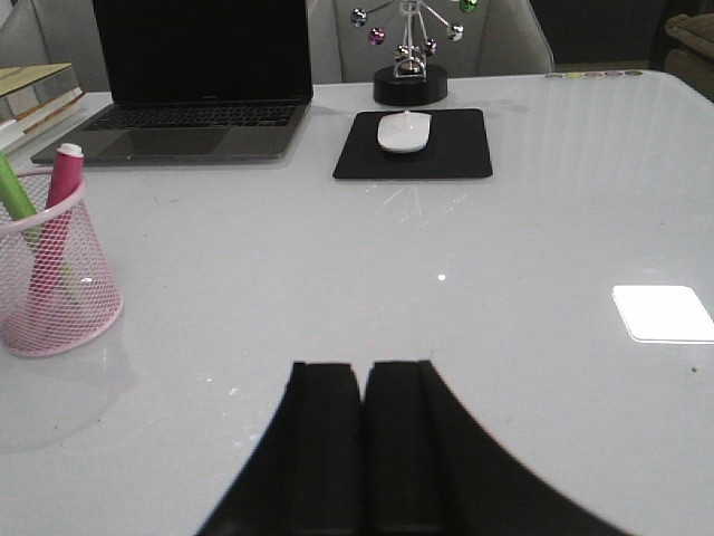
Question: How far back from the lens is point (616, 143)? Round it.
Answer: About 0.60 m.

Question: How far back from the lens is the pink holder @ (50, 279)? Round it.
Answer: About 0.35 m.

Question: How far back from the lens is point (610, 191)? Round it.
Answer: About 0.51 m.

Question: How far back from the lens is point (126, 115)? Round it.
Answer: About 0.76 m.

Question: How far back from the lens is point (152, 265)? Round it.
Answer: About 0.46 m.

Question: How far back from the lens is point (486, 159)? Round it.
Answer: About 0.59 m.

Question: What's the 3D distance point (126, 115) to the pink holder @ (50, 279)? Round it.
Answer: About 0.48 m.

